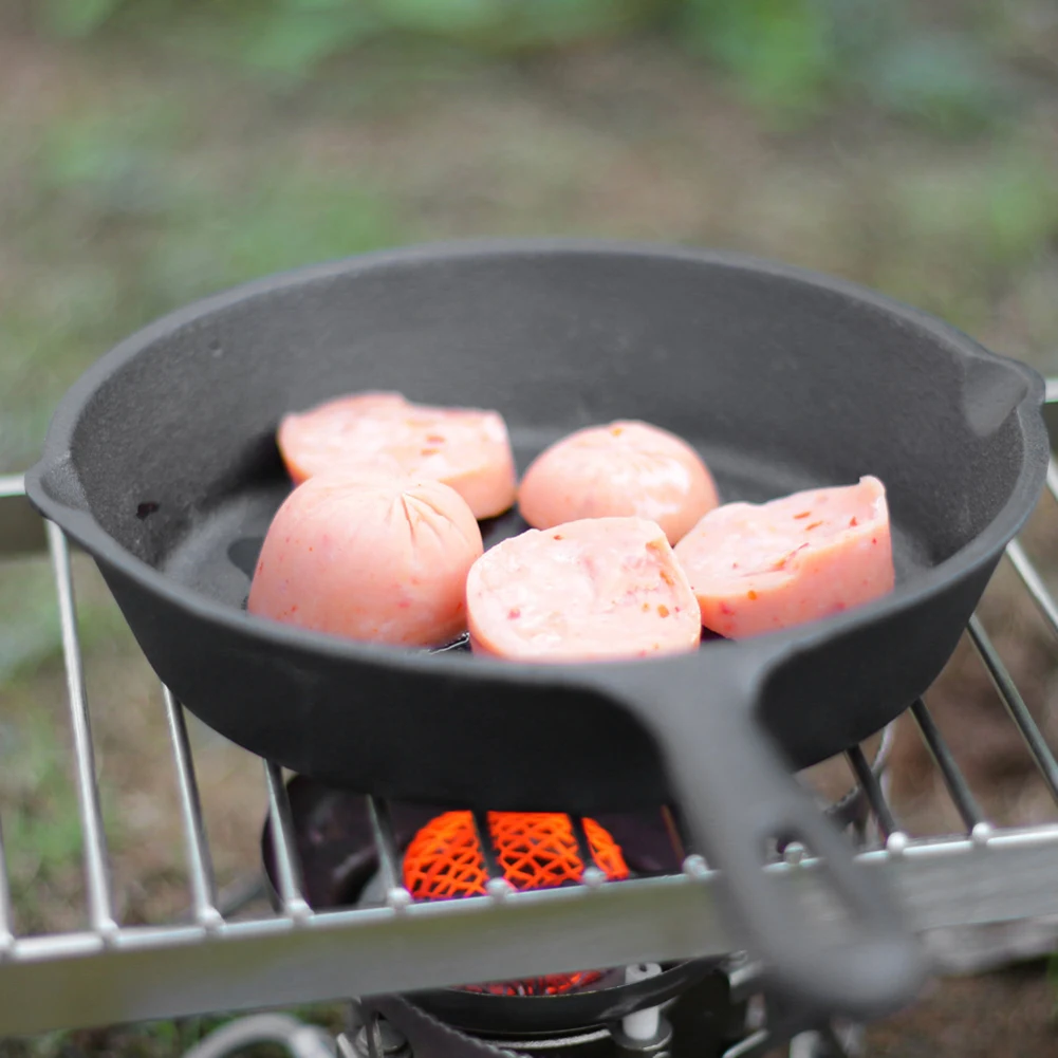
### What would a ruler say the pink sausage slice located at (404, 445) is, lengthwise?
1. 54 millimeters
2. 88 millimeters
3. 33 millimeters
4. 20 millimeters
1

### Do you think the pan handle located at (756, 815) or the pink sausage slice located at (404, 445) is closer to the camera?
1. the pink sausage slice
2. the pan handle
2

